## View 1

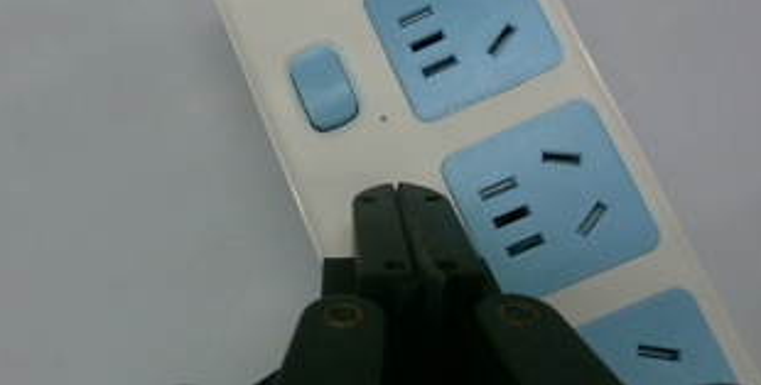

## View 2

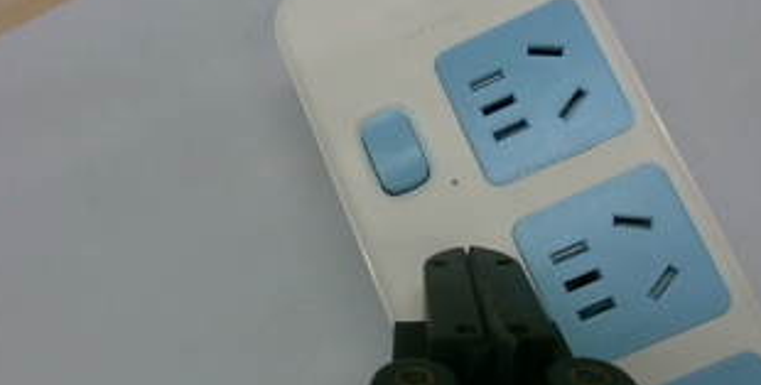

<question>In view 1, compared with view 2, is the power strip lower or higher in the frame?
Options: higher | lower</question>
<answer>higher</answer>
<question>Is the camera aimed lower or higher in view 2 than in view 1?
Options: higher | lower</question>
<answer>higher</answer>
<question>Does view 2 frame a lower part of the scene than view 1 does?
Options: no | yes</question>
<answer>no</answer>
